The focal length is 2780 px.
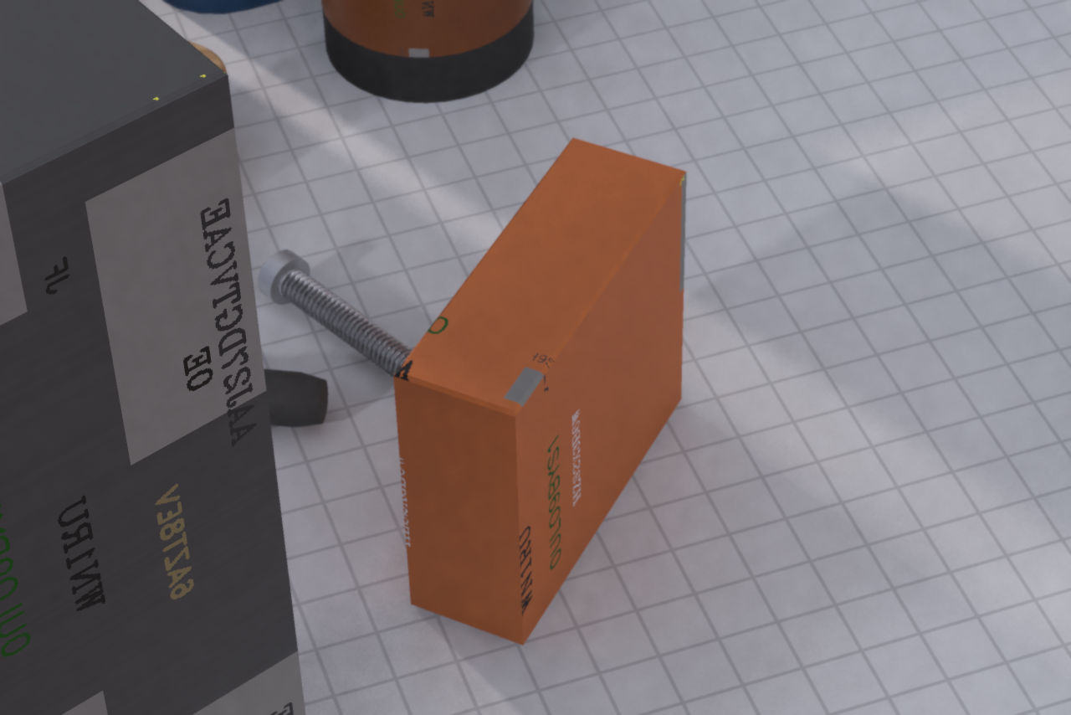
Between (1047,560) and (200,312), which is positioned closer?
(200,312)

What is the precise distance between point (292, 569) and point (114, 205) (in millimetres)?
226

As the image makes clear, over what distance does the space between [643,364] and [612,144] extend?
117mm

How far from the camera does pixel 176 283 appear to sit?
0.41 m

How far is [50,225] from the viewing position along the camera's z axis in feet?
1.26

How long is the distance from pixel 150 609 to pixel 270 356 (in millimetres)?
213

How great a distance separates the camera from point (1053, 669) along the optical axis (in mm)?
581

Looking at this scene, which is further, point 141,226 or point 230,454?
point 230,454

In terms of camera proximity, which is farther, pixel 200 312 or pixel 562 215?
pixel 562 215

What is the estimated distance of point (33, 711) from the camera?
440 millimetres

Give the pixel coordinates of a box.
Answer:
[542,388]

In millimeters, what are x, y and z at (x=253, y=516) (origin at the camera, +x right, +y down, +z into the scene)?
(-46, 26, 449)

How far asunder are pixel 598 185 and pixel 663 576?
0.09m

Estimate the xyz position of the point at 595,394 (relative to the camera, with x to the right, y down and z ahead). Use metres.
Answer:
(0.013, 0.008, 0.581)

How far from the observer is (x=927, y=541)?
60.8 cm

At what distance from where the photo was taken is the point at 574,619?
1.947 feet

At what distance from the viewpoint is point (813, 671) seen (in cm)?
58.2

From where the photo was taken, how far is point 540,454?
0.56m
